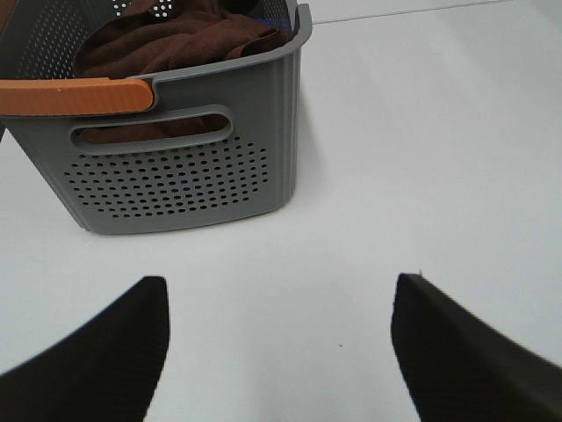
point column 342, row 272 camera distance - 40.8 centimetres.
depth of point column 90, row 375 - 7.4 centimetres.
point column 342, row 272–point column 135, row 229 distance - 20.7 centimetres.
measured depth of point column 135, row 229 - 43.3 centimetres.
